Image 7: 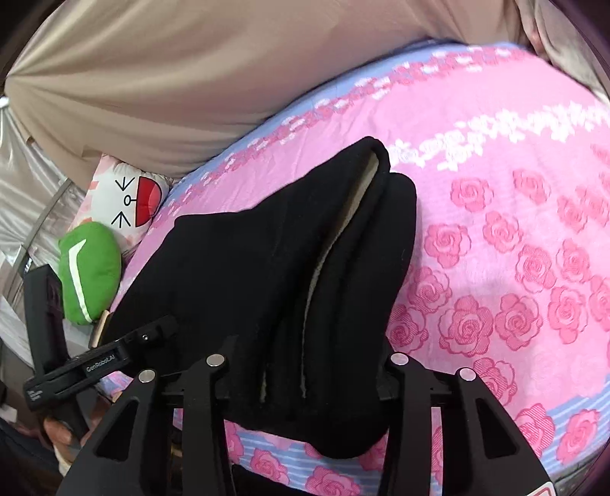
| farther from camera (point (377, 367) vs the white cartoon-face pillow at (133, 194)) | The white cartoon-face pillow at (133, 194) |
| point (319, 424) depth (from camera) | 2.8 inches |
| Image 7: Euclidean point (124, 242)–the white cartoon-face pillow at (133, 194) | 7.0 inches |
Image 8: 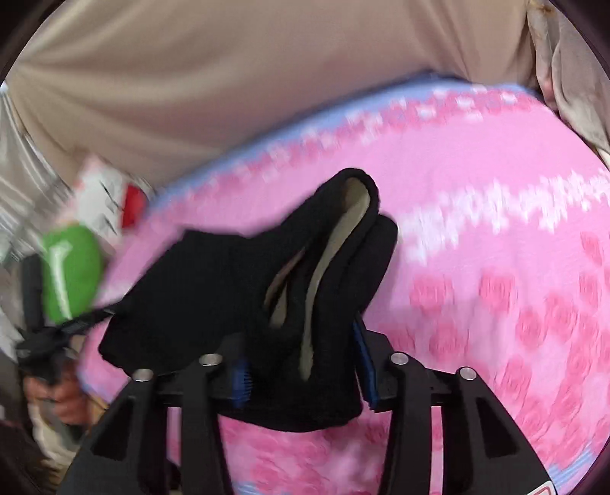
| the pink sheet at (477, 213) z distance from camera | 7.2 inches |
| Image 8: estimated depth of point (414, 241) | 7.9 inches |
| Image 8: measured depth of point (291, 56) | 12.4 inches |
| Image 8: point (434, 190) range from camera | 8.8 inches |
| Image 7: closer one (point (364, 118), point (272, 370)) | Point (272, 370) |
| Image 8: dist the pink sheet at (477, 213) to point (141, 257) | 27.5 inches |
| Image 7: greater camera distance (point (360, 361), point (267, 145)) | Point (267, 145) |
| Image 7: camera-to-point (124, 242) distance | 26.7 inches |
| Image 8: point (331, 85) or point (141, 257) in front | Point (331, 85) |
